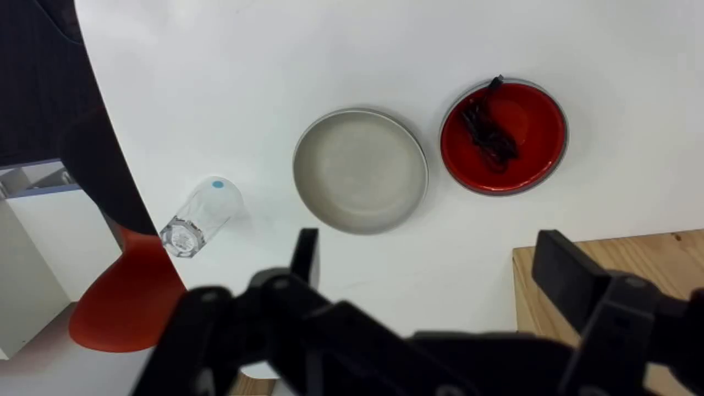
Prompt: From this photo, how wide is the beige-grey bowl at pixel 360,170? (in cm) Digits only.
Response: 22.3

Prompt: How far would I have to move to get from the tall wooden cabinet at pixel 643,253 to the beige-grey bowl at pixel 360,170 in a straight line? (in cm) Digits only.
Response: 47.3

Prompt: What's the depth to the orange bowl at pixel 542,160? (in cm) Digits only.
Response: 58.4

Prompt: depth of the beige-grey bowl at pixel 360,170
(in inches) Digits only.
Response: 27.2

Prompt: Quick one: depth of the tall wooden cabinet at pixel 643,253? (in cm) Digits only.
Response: 64.4

